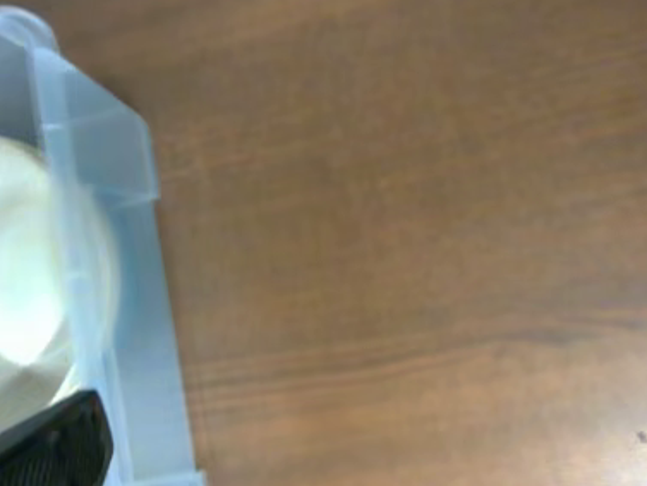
Say whether the spot at pixel column 628, row 145 sits closer to the lens than the spot at pixel column 19, row 297 does. Write 1 for yes and 0 for no.

1

Of the two, the spot at pixel column 174, row 167 and the spot at pixel column 575, row 103, which is closest to the camera?

the spot at pixel column 575, row 103

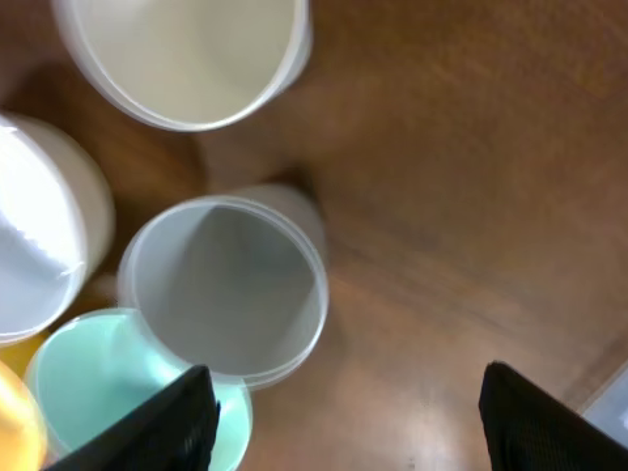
Say whether the spot at pixel column 55, row 213 sits closer to the lens than the spot at pixel column 368, row 141 does. Write 1 for yes and 0 for no.

0

Of the two, the spot at pixel column 370, row 232 and the spot at pixel column 480, row 62, which is closest to the camera?

the spot at pixel column 480, row 62

